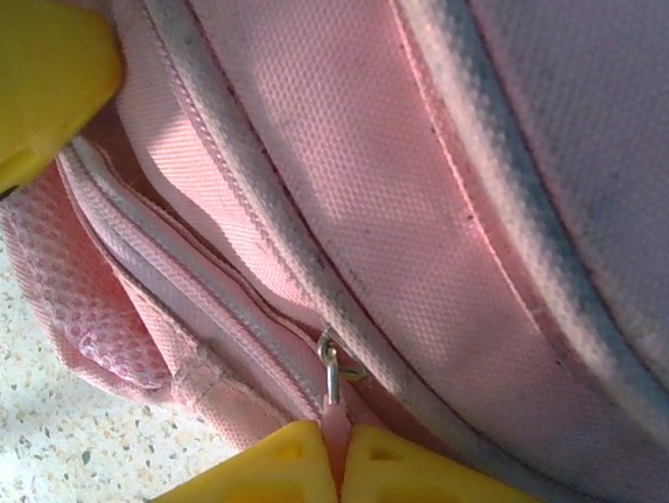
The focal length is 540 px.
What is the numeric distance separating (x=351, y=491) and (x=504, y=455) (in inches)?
1.04

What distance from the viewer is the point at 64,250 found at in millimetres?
121

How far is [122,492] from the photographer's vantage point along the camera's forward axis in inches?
7.21

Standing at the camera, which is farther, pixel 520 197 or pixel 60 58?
pixel 60 58

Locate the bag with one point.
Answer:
[550, 129]

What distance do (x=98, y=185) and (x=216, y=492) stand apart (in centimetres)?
7.3

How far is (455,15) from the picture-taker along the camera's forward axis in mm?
69

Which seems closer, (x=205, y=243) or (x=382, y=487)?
(x=382, y=487)

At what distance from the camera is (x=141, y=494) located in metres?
0.18

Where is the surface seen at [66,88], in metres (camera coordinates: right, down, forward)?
(-0.049, -0.030, 0.097)

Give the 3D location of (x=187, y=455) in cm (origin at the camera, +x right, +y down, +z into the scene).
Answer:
(-4.9, 6.8, 17.7)

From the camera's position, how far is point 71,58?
0.320 ft

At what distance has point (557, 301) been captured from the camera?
6.8cm

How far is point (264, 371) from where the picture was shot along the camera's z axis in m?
0.11

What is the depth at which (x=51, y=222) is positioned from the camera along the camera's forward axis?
12.0 cm

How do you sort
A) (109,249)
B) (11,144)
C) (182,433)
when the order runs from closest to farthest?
(11,144)
(109,249)
(182,433)

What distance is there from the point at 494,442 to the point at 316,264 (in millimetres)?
38

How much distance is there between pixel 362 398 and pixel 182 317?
0.04 meters
